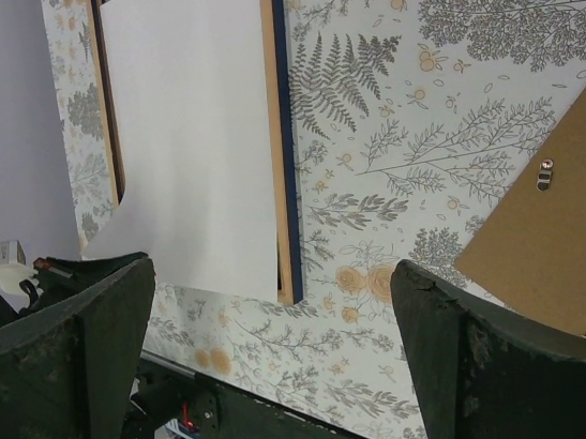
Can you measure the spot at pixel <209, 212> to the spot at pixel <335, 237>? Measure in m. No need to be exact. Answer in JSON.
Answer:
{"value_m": 0.19}
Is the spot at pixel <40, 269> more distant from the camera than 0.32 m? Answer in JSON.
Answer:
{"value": true}
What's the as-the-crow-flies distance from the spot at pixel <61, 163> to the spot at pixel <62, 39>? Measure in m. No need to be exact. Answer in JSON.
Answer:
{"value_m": 0.22}
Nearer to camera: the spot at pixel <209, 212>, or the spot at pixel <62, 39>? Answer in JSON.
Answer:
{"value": "spot at pixel <209, 212>"}
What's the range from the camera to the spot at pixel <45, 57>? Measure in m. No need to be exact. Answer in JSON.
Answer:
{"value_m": 0.74}
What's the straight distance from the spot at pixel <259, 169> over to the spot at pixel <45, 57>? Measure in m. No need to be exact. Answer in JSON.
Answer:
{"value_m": 0.54}
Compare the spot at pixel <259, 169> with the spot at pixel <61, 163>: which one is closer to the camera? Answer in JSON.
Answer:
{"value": "spot at pixel <259, 169>"}
